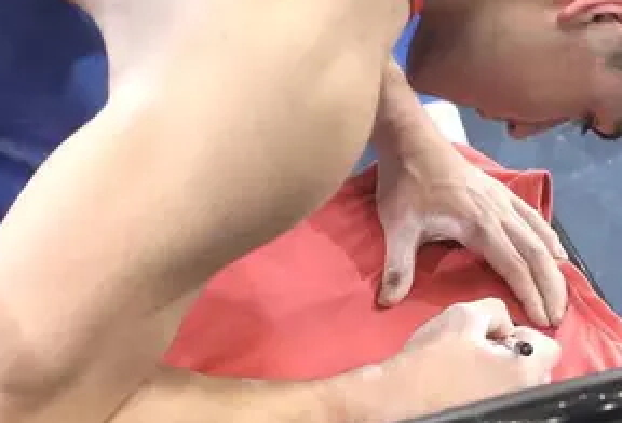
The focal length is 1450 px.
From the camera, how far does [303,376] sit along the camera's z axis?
104cm

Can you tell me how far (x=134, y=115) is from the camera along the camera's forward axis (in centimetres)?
75

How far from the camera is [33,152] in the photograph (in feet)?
3.94

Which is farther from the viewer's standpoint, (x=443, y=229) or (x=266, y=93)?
(x=443, y=229)

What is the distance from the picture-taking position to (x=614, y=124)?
1122mm

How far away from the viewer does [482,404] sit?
0.69m

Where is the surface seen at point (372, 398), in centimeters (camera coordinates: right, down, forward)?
(4, 12, 97)

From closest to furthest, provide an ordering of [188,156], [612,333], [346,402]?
[188,156] < [346,402] < [612,333]

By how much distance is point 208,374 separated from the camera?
1008mm

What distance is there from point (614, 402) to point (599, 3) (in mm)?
385

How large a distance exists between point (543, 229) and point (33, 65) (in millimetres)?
428

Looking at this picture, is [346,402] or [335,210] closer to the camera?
[346,402]

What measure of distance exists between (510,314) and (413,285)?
0.08 meters

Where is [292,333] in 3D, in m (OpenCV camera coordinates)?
(-0.01, 0.09, 1.07)

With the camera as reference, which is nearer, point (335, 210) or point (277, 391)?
point (277, 391)

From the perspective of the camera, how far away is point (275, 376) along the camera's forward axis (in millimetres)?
1033

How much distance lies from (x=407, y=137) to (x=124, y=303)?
49cm

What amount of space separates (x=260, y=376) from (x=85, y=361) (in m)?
0.26

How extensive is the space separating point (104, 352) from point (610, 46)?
0.44m

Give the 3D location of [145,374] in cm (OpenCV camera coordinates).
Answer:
(-10, 10, 85)

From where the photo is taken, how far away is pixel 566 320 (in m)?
1.13

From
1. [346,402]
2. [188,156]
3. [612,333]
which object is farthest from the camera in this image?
[612,333]

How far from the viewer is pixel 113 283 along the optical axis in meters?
0.76
